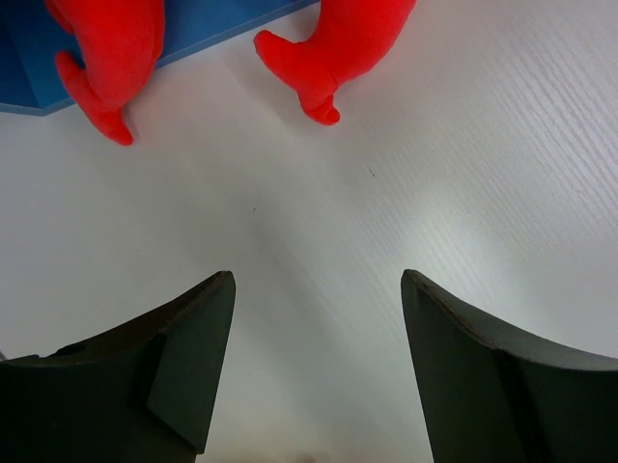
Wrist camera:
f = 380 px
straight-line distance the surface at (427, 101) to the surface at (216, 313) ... 18.6 cm
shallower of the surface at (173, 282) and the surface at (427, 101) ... The surface at (427, 101)
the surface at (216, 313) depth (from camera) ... 12.7 cm
